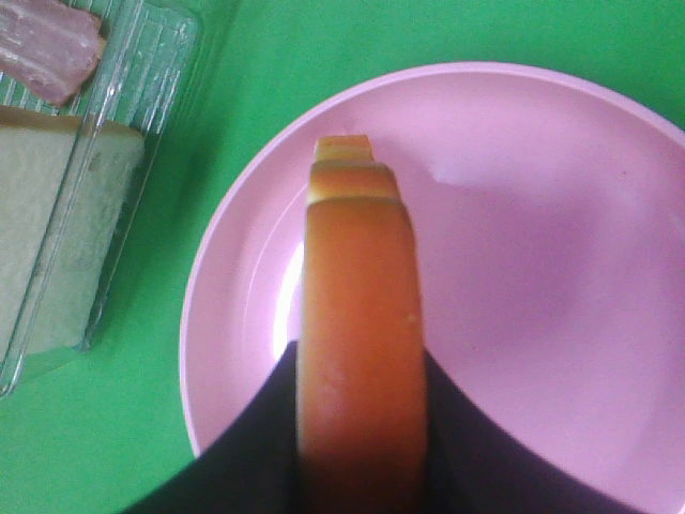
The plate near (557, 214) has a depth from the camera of 18.8 centimetres.
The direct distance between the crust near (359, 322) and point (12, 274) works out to 17.7 centimetres.
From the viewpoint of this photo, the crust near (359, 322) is 7.4 centimetres away.
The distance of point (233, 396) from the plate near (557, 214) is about 14.4 centimetres.
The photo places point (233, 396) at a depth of 22.0 centimetres.
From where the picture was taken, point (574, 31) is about 19.4 centimetres away.
